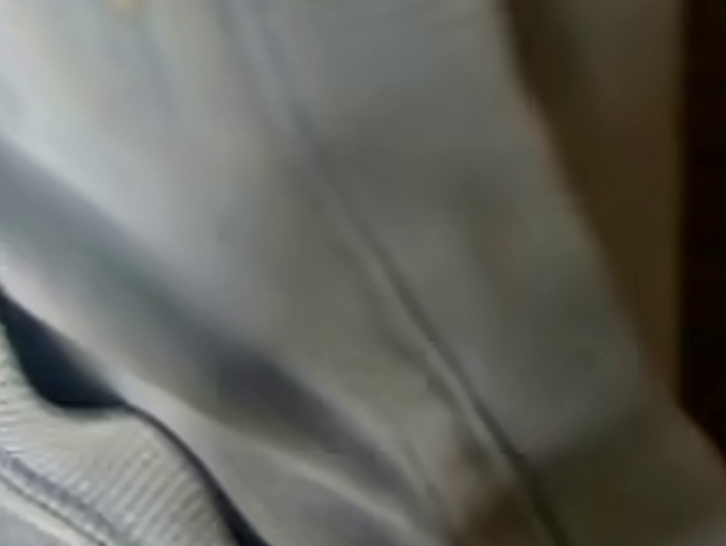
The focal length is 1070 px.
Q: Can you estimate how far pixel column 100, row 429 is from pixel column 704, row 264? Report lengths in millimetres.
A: 74 mm
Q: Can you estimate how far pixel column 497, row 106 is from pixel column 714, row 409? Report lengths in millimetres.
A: 46 mm
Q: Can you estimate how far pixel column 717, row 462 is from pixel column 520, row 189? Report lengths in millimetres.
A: 39 mm
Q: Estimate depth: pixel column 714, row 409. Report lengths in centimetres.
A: 12.0 cm
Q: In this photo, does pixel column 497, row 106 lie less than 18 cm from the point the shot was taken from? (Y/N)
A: Y
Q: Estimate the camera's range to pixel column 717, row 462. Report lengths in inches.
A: 4.6 in
